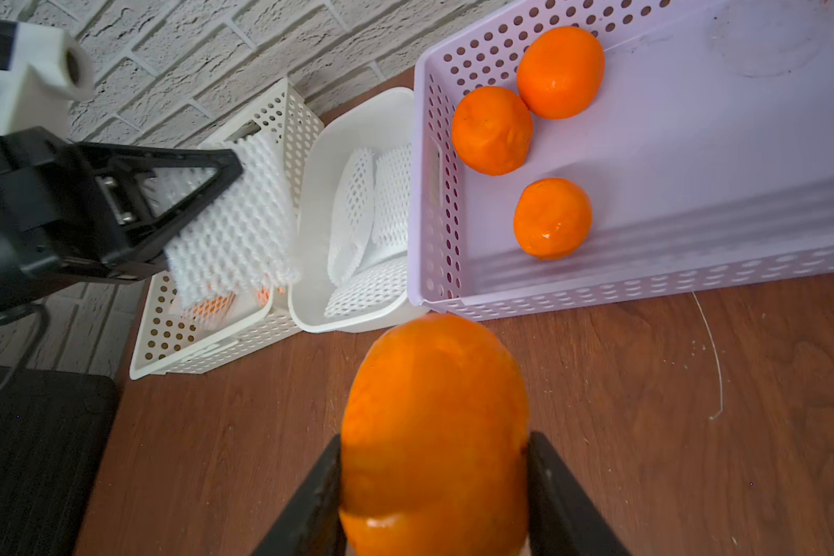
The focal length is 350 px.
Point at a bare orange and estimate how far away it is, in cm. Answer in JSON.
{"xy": [491, 130], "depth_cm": 30.4}
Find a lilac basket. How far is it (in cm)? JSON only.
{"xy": [765, 143], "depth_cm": 25.4}
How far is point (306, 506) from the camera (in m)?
0.066
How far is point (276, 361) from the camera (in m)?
0.427
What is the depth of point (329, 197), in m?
0.432
